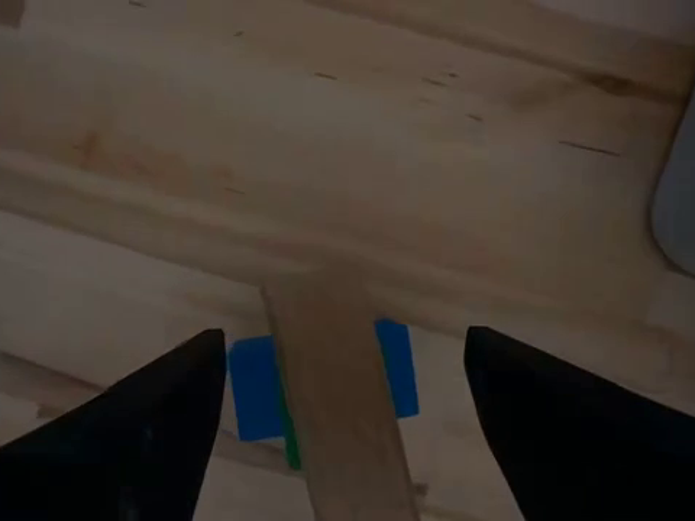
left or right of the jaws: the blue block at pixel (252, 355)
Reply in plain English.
The answer is left.
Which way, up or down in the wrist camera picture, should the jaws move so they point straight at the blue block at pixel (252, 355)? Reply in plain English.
Down, in its own frame.
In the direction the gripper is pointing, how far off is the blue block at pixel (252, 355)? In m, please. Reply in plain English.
0.042 m forward.
